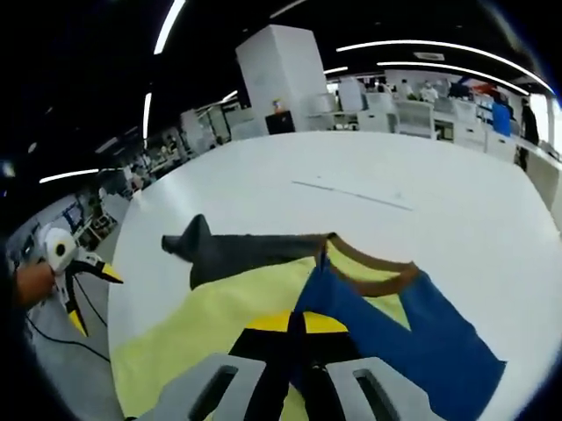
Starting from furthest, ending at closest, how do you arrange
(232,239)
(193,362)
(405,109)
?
(405,109)
(232,239)
(193,362)

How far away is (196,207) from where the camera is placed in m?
0.488

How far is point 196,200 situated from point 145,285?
0.333m

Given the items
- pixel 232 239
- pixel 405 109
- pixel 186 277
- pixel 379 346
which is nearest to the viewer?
pixel 379 346

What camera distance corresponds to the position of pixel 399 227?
24.4cm

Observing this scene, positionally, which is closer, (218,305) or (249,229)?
(218,305)

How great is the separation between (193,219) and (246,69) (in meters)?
3.725

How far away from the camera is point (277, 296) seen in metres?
0.193

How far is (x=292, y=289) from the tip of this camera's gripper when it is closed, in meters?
0.070

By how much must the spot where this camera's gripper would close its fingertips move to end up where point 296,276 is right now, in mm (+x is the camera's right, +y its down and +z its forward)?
(-4, 6, 83)

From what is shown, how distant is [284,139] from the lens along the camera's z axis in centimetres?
99.0

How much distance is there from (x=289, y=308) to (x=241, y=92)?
4.094 meters

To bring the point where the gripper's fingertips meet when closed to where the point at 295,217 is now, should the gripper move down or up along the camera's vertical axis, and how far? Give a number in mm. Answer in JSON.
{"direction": "up", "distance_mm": 67}

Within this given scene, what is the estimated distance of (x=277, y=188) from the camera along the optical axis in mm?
447

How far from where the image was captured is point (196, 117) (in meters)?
4.264

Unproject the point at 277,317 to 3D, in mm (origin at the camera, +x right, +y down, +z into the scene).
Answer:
(-7, 52, 93)

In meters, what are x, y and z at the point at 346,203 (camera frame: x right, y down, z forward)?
(0.102, -0.038, 0.330)

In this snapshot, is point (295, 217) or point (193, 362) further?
point (295, 217)

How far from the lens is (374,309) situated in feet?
0.496

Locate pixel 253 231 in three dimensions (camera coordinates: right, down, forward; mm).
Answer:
(-65, 14, 324)

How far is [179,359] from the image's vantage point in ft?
0.476

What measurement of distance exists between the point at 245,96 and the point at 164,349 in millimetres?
3974

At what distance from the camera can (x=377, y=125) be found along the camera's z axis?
5.721ft

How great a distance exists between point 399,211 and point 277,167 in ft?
1.351

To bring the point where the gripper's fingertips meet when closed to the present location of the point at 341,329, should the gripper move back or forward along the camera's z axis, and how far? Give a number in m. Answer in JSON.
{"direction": "back", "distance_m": 0.047}

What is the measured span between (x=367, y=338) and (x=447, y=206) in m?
0.273

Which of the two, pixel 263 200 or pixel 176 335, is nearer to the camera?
pixel 176 335
